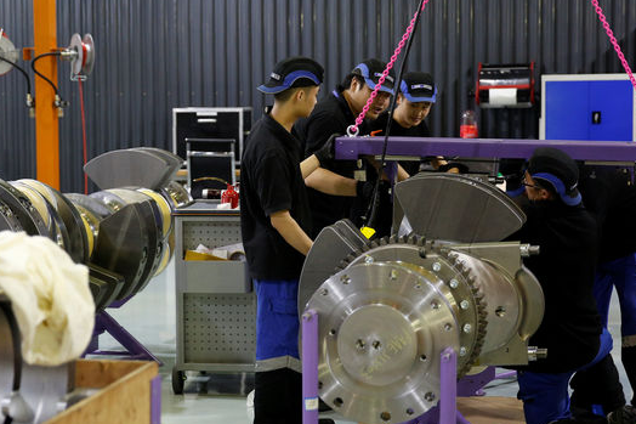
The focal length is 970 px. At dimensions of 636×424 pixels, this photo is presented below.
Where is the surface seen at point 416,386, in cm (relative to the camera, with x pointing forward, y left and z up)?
(257, -26, -46)

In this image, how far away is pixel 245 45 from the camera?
386 inches

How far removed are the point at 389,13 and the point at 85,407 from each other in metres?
8.57

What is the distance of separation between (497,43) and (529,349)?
6916 millimetres

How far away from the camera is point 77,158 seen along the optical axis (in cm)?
1009

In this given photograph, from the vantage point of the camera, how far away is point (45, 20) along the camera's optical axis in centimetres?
645

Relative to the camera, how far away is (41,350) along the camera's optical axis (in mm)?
1475

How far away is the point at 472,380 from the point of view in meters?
3.52

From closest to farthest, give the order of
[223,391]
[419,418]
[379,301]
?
1. [379,301]
2. [419,418]
3. [223,391]

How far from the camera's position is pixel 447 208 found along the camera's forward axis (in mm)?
2995

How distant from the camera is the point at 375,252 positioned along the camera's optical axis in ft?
8.91

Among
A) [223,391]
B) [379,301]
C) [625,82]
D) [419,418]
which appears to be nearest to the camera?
[379,301]

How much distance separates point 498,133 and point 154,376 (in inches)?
324

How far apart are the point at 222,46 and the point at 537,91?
3.15 m

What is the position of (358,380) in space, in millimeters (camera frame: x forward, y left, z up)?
(2596, -107, -449)

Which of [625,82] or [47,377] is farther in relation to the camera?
[625,82]

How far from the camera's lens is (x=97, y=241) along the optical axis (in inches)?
149

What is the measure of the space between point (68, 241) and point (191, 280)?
1195 mm

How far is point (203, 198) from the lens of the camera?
549 cm

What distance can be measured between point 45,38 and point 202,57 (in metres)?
3.52

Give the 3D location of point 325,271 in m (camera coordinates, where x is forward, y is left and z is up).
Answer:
(3.02, -0.02, -0.18)

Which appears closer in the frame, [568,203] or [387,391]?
[387,391]

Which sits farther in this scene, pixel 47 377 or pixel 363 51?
pixel 363 51
